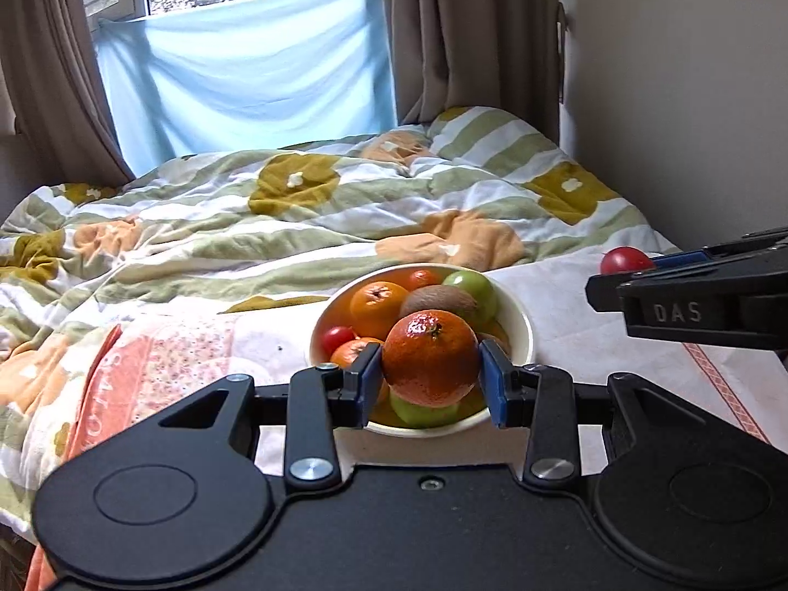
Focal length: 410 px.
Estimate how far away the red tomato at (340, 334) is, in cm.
37.5
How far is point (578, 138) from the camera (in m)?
1.380
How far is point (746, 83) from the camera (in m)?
0.631
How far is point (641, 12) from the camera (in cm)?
87.9
